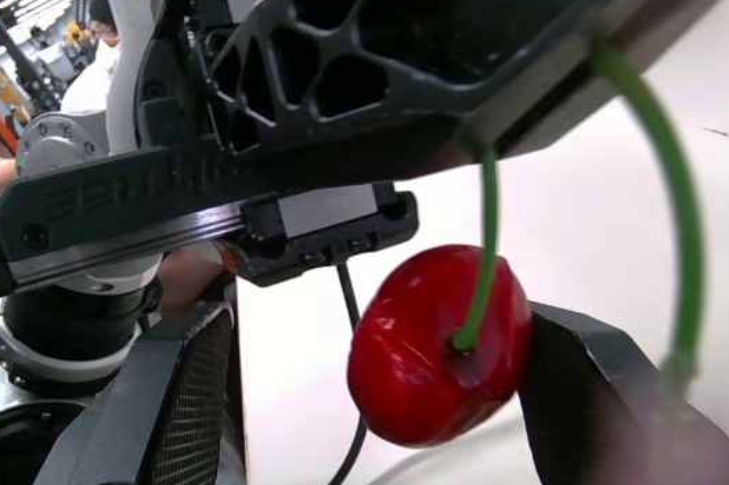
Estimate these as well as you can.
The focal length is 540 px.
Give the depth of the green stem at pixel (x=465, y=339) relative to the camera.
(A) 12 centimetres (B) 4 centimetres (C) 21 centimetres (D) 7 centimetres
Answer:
(D)
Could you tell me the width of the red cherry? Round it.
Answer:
3 centimetres.
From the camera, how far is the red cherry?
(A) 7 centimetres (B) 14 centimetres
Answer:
(A)
